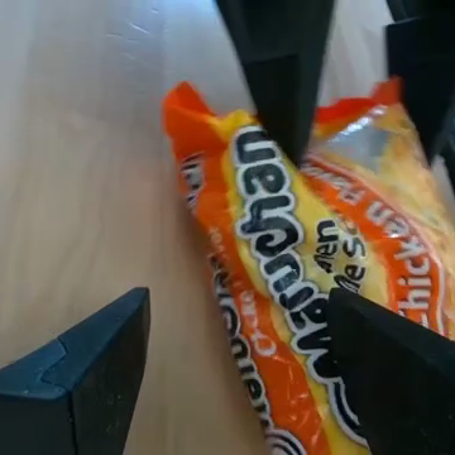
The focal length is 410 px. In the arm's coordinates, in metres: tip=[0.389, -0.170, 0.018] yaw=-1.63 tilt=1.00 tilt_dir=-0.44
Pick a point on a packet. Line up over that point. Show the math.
Packet: at (322, 278)
Spot straight below the gripper: (197, 325)
Gap right in the image ≈ 0.023 m
Gap up in the image ≈ 0.008 m
Image right, in the arm's axes = (cos(yaw), sin(yaw)) = (cos(-1.63), sin(-1.63)) = (-0.059, -0.998)
Image up, in the arm's axes = (-sin(yaw), cos(yaw)) = (0.998, -0.059)
Move = gap right · image right + gap up · image up = 0.023 · (-0.059, -0.998) + 0.008 · (0.998, -0.059) = (0.007, -0.023) m
Goal = tip + move = (0.389, -0.170) + (0.007, -0.023) = (0.396, -0.193) m
Distance to move = √(0.007² + (-0.023)²) = 0.024 m
Lined up before the move (within 0.02 m)? 0.024 ≥ 0.02, so no
